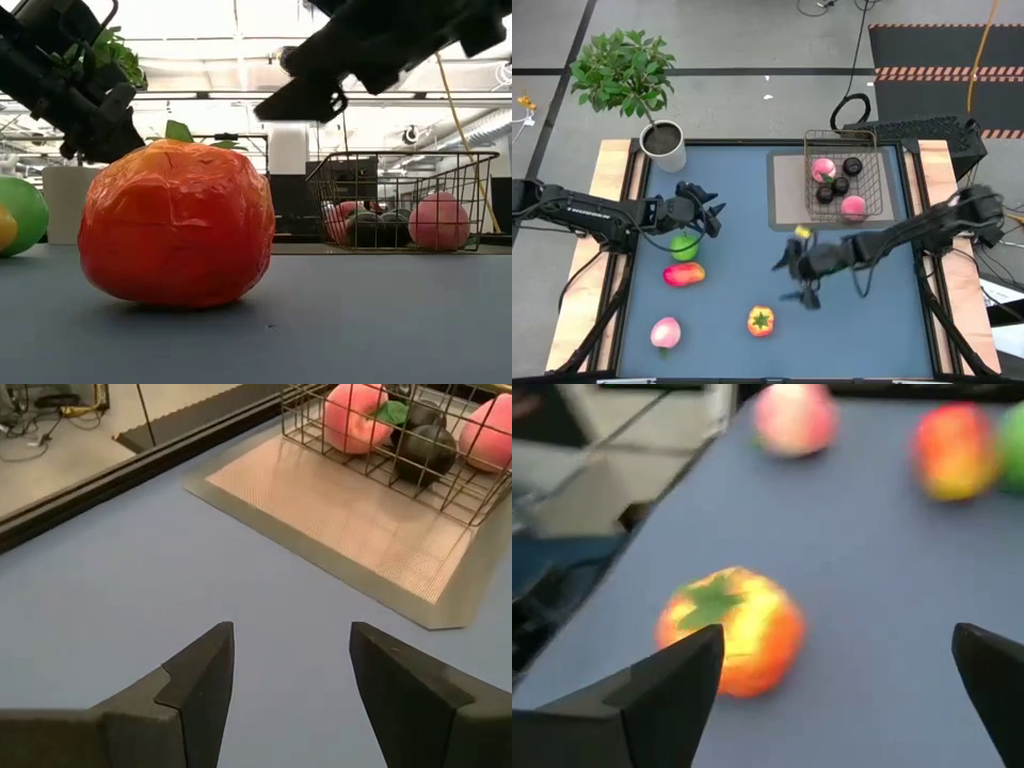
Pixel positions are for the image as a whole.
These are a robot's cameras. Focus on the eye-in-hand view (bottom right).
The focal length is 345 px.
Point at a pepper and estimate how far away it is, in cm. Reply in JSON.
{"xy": [733, 630], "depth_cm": 18.2}
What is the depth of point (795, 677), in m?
0.228
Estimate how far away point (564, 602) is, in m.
0.268
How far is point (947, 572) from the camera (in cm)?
26.1
